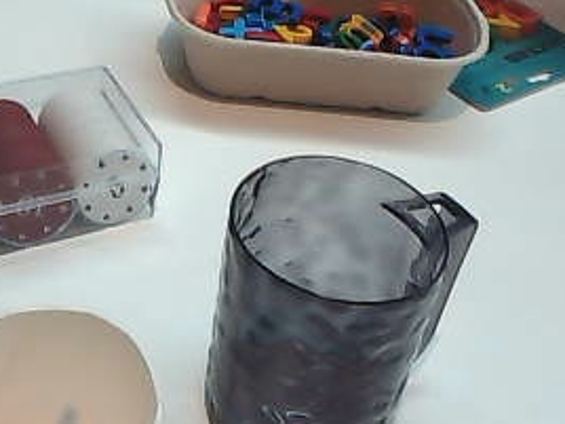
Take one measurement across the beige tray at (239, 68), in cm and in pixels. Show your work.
True span ≈ 18.0 cm
Edges: (171, 17), (486, 47)
Span in the image = √((486 − 171)² + (47 − 17)²) = 316 px
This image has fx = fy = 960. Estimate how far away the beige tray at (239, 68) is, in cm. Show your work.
Depth = focal length × true span / span in the image = 960 × 18.0 / 316 = 54.7 cm
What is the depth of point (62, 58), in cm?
58.2
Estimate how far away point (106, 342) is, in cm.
30.2
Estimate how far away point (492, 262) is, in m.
0.47
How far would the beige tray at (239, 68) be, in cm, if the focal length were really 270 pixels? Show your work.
Depth = focal length × true span / span in the image = 270 × 18.0 / 316 = 15.4 cm
